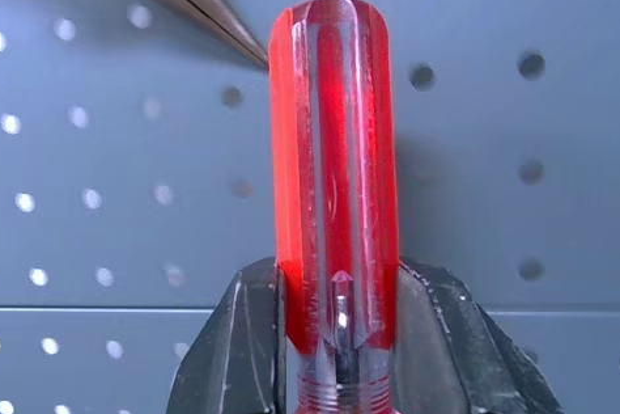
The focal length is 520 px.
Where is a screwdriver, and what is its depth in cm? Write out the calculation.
Position in the image: (336, 220)
Endpoints: (278, 263), (398, 259)
Apparent size = √((398 - 278)² + (263 - 259)²) = 120 px
Real size ≈ 2.2 cm
Depth = focal length × real size / apparent size = 520 × 2.2 / 120 = 9.5 cm
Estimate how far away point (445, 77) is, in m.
0.135
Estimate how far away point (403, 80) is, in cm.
13.6
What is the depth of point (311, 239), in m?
0.092
